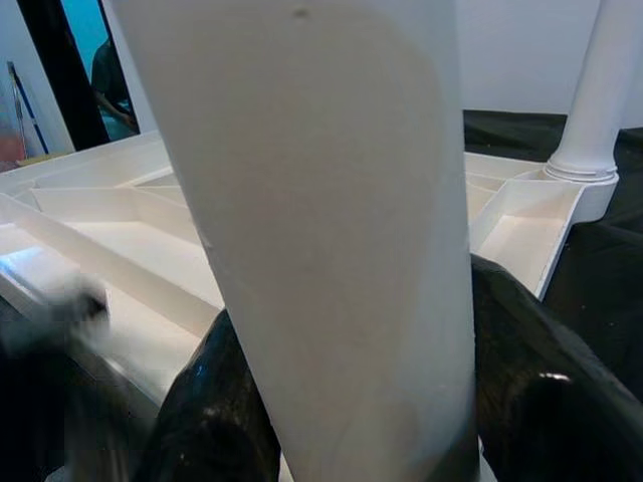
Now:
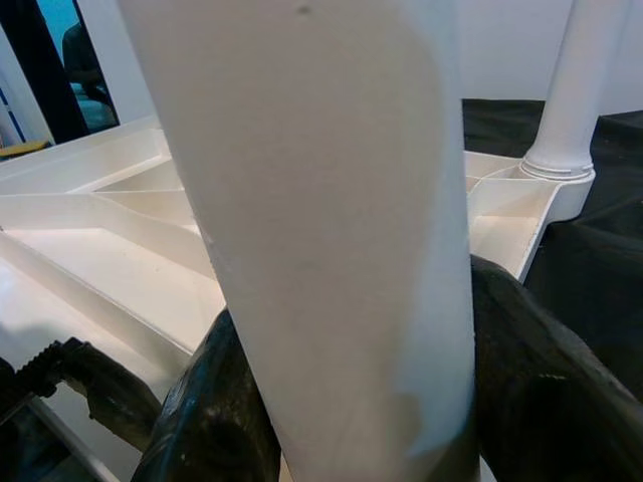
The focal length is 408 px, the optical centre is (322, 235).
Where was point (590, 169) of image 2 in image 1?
[613, 172]
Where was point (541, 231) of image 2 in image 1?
[566, 232]
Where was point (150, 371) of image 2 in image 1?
hidden
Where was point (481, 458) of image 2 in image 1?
on the gripper
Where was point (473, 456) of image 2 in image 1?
on the gripper
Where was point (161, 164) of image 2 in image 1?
hidden
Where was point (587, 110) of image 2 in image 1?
[610, 116]
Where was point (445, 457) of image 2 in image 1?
on the gripper
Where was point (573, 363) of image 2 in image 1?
on the gripper
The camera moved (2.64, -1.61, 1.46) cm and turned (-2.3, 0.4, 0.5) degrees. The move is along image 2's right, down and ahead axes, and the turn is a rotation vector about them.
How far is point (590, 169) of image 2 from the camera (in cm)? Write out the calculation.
Same point in image 1: (613, 172)
Lens distortion: small
With the camera's turn undone = (613, 172) rotated by (2.3, -0.4, -0.5) degrees = (610, 153)
Parallax in x = 610 − 590 = 20 px
Pixels from centre = 610 − 322 = 288 px
Depth = (focal length × move right − pixels from centre × move ahead) / parallax = (408 × 2.64 − 288 × 1.46) / 20 = (1077.12 − 420.48) / 20 = 656.64 / 20 = 32.8 cm
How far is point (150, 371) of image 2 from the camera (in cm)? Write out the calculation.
Same point in image 1: hidden, so can't triangulate
Depth ≈ 23.4 cm
